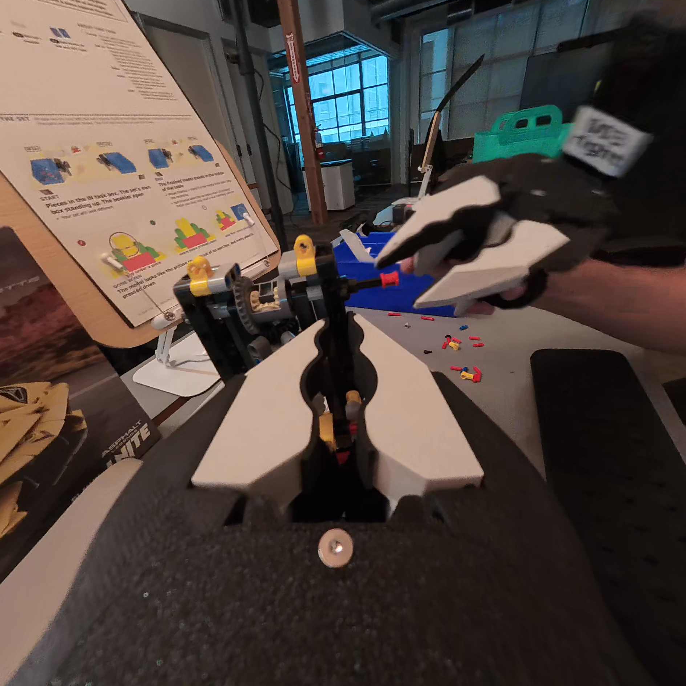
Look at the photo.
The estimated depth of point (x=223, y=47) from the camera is 162 inches.
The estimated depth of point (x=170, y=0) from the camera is 133 inches.
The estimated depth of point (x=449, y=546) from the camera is 2 inches.
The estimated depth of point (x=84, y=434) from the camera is 12 inches.
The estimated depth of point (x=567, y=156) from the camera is 8 inches.
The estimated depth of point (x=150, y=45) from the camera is 17 inches.
